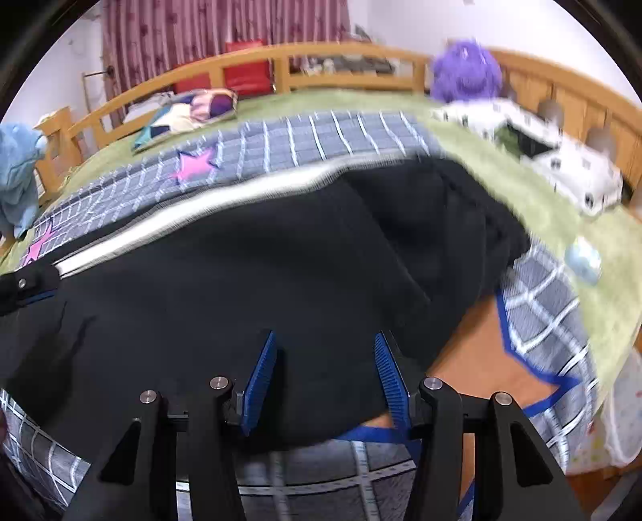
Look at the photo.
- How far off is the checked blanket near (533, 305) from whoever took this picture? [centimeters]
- Estimated at 15.1cm.
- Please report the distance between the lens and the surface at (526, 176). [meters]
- Maybe 0.353m.
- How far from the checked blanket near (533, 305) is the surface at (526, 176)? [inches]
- approx 15.1in
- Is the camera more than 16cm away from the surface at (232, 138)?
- yep
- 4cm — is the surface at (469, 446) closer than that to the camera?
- nope
